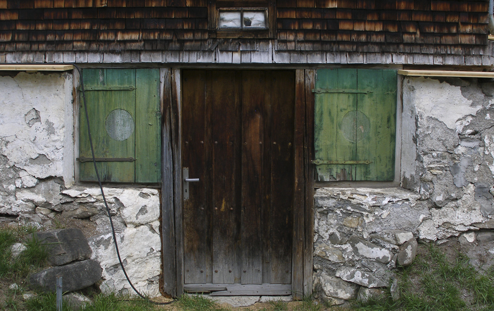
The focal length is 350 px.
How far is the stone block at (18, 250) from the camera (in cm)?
290.6
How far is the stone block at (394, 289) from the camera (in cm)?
299.4
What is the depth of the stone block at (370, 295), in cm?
308.4
